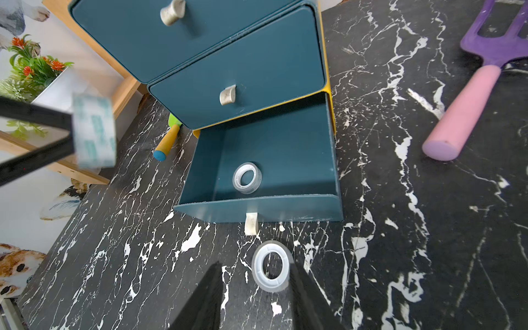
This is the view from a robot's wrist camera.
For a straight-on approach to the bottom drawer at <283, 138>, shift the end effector 1.5 in right and 0.0 in up.
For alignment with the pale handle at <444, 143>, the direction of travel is right.
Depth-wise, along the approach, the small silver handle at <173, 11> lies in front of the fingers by 3.8 in.
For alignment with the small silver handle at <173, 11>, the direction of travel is left.
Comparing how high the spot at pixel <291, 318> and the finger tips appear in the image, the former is lower.
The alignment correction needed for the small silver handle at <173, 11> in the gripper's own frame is 2.3 in left and 4.7 in up.
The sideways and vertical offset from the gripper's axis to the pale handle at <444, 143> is 6.5 in right and 1.3 in up.
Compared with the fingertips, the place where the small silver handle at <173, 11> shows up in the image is higher.
